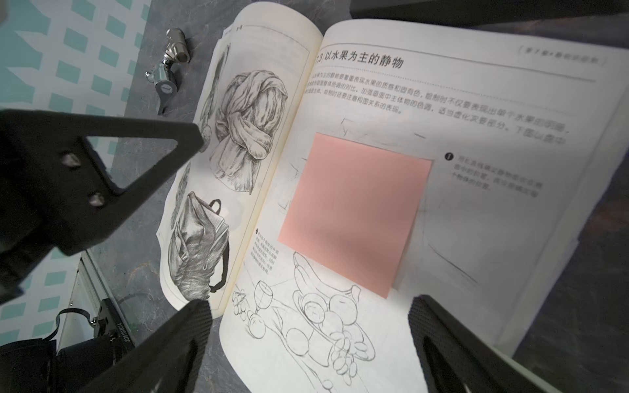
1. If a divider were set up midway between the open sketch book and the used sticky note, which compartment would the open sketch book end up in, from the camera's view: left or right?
Right.
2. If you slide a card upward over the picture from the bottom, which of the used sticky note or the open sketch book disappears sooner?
The used sticky note.
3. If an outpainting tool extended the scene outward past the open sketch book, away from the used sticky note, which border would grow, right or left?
Right.
